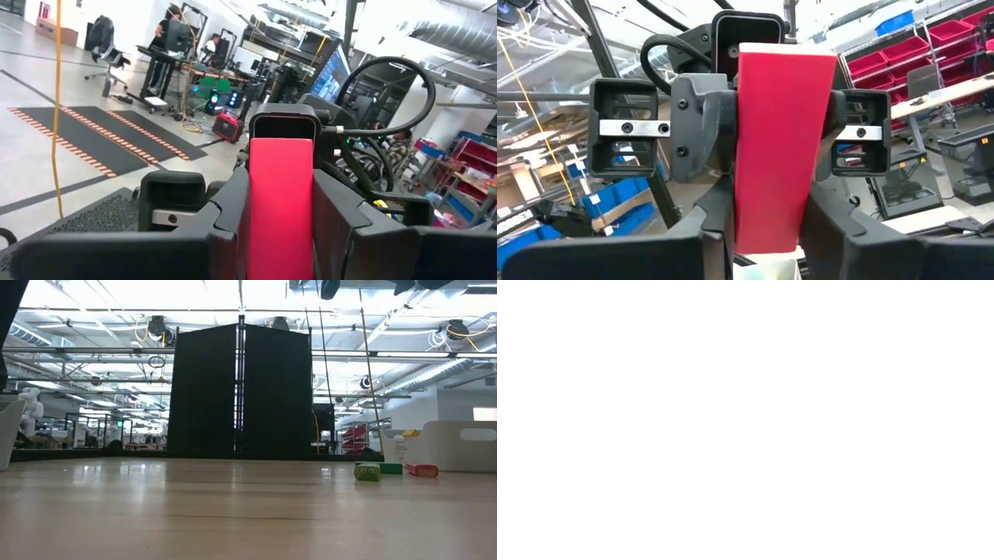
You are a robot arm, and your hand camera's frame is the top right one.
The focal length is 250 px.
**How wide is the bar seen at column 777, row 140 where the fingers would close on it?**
About 2.7 cm across.

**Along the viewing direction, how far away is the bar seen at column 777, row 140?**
Its depth is about 8.3 cm.

